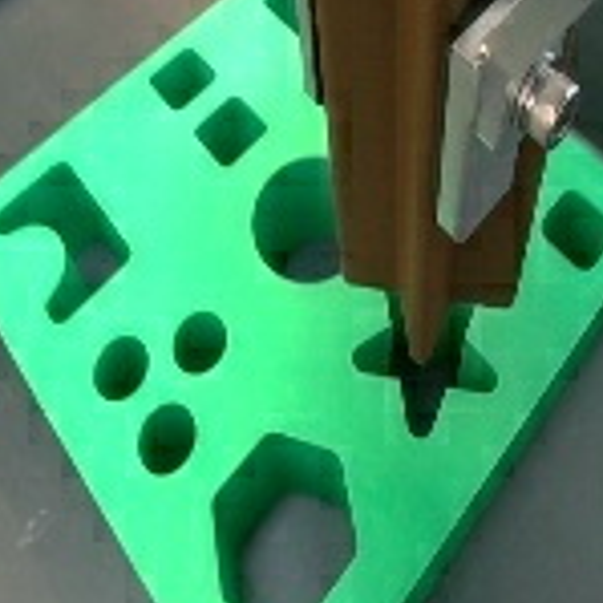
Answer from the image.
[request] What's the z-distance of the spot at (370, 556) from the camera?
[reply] 22cm
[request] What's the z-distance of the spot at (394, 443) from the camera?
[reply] 24cm
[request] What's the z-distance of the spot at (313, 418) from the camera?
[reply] 24cm
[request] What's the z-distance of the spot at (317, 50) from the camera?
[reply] 15cm
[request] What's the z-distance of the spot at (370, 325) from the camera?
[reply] 26cm
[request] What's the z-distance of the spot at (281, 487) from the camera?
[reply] 28cm
